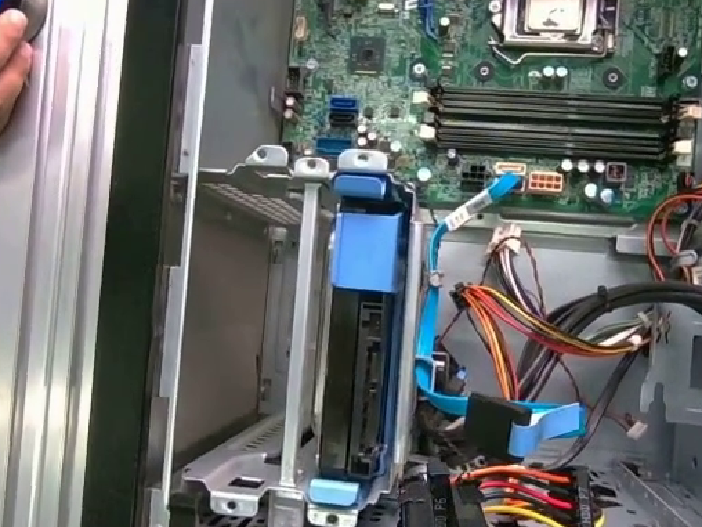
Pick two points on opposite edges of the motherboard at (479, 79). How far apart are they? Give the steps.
Real span: about 24.4 cm
Edge pixels: (287, 72), (697, 87)
Apparent span = sqrt((697 - 287)^2 + (87 - 72)^2) = 410 px
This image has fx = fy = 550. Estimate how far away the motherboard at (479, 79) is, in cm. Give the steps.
Depth = focal length * real span / apparent span = 550 * 24.4 / 410 = 32.7 cm
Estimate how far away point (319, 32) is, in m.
0.341
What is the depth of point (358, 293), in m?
0.195
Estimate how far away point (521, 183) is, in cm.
32.0
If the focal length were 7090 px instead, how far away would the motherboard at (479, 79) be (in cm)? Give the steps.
Depth = focal length * real span / apparent span = 7090 * 24.4 / 410 = 421.9 cm
